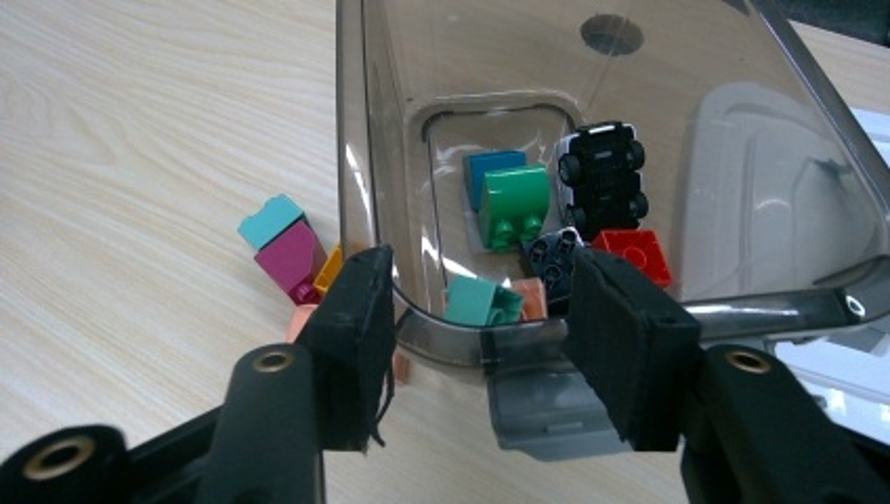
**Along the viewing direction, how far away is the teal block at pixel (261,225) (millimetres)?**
Approximately 242 millimetres.

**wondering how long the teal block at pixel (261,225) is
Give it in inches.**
Approximately 1.2 inches.

